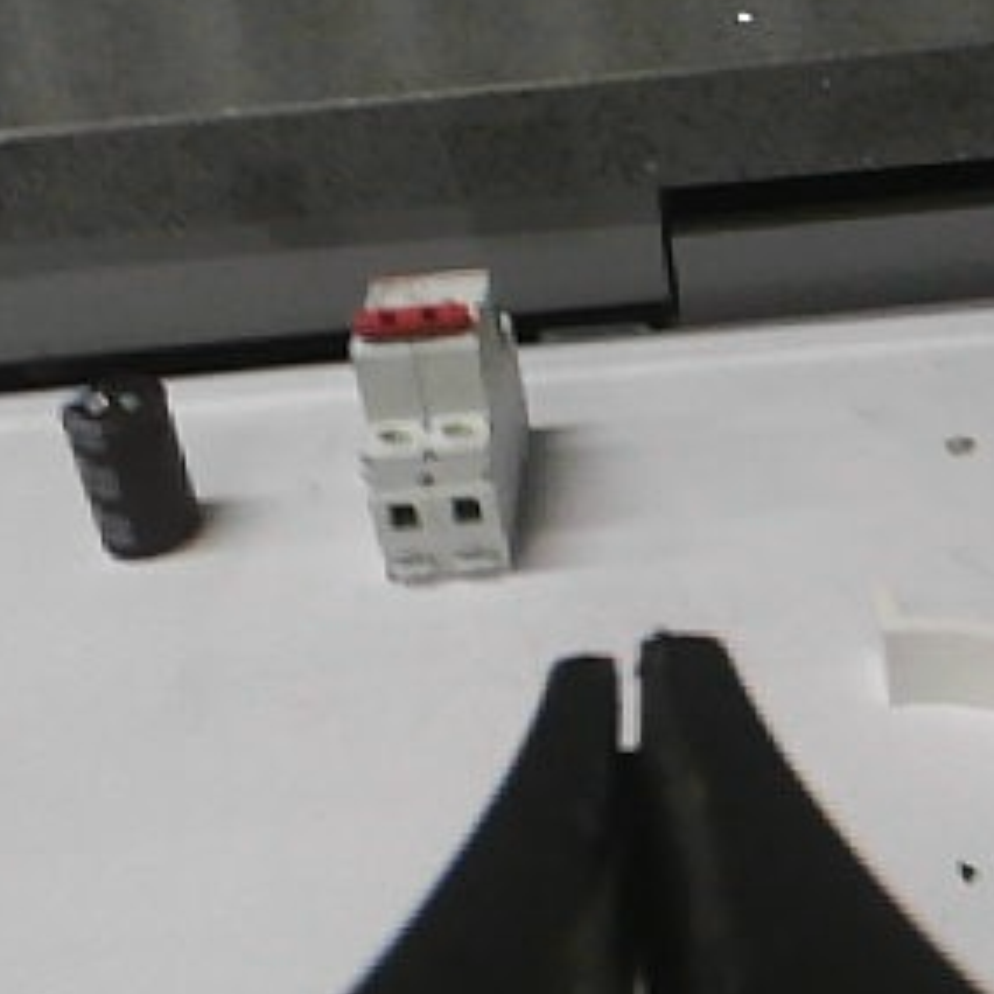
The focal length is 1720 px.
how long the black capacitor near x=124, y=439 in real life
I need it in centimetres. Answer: 5 centimetres
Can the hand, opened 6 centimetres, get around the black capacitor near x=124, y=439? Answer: yes
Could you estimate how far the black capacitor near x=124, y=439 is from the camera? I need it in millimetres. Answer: 489 millimetres
